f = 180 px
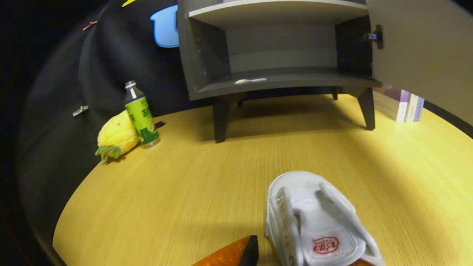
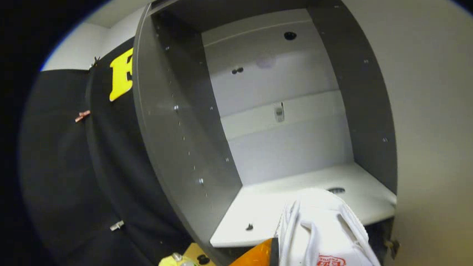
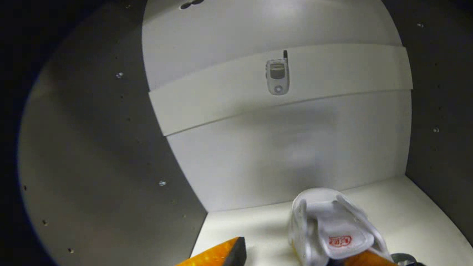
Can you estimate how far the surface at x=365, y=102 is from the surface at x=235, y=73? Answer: About 16.0 cm apart.
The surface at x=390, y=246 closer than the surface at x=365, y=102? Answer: Yep.
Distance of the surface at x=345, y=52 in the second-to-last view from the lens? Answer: 30.4 cm, roughly.
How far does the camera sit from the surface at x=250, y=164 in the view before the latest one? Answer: That's 52.6 cm.
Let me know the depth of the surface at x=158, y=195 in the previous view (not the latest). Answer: 77.9 cm.
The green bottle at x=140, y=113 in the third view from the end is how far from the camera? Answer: It's roughly 42.7 cm from the lens.
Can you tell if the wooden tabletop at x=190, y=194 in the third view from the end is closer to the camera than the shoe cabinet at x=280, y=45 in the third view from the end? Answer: Yep.
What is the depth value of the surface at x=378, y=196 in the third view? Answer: Depth: 18.2 cm.
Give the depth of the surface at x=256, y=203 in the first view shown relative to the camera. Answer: 20.4 cm.
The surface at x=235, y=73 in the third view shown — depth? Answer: Somewhere near 20.4 cm.
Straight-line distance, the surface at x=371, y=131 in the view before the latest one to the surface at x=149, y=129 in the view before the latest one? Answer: Straight line: 39.7 cm.
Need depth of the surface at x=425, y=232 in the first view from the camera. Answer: Looks like 8.3 cm.
